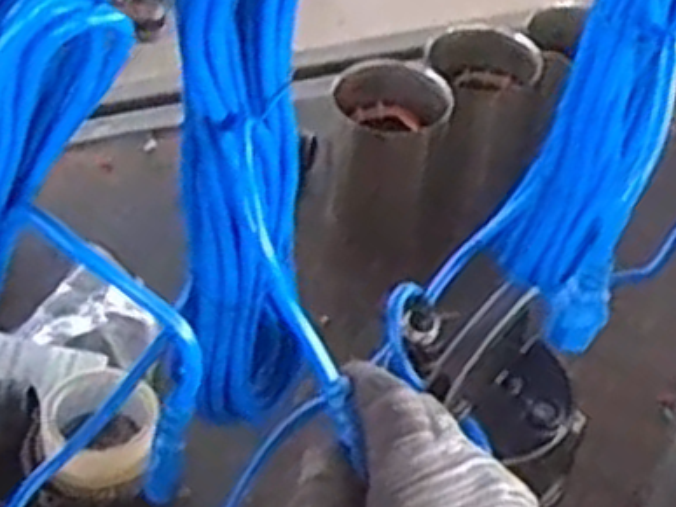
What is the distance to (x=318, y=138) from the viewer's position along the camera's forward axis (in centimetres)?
129.8

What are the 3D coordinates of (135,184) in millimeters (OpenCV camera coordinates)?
(-230, -79, 1316)

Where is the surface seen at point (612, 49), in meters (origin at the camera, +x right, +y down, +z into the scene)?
(0.138, -0.103, 0.598)

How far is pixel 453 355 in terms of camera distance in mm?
648

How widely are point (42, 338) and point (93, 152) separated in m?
0.32

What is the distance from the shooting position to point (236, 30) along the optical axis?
19.63 inches

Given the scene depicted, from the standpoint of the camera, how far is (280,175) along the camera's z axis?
0.57m

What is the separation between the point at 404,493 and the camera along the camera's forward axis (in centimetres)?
50.7

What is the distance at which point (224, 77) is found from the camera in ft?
1.68

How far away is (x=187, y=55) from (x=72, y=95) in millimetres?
57

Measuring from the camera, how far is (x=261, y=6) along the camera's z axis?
19.58 inches

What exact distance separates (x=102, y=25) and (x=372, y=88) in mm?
830

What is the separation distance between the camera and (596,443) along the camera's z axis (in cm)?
109.6

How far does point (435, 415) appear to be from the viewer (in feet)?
1.76

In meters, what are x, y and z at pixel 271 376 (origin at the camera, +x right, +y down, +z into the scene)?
(-0.040, 0.072, 0.701)
